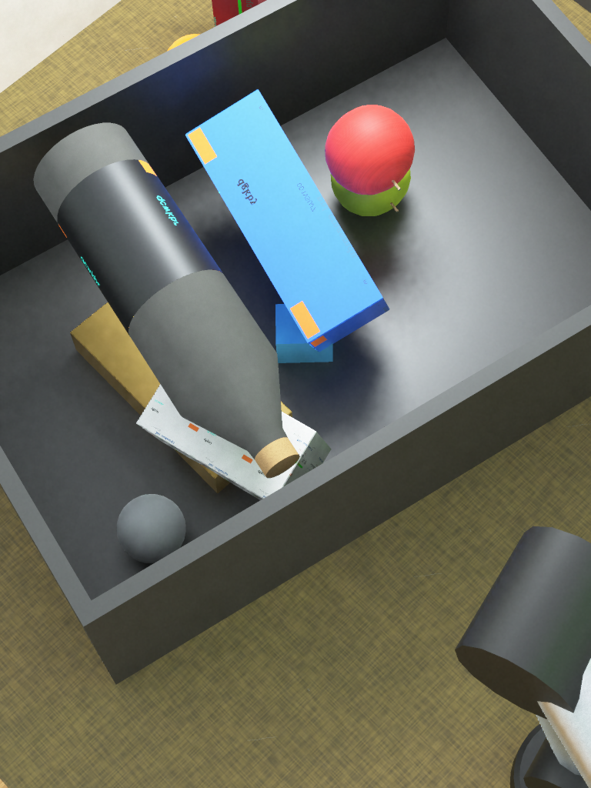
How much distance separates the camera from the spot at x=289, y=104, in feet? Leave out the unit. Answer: 4.6
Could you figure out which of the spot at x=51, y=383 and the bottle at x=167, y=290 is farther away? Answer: spot at x=51, y=383
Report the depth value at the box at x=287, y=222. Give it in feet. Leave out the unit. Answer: 4.0
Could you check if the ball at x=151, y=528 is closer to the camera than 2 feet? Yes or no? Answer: No.
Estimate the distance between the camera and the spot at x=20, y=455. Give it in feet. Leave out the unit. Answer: 4.2
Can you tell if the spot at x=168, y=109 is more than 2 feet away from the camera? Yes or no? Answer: Yes.
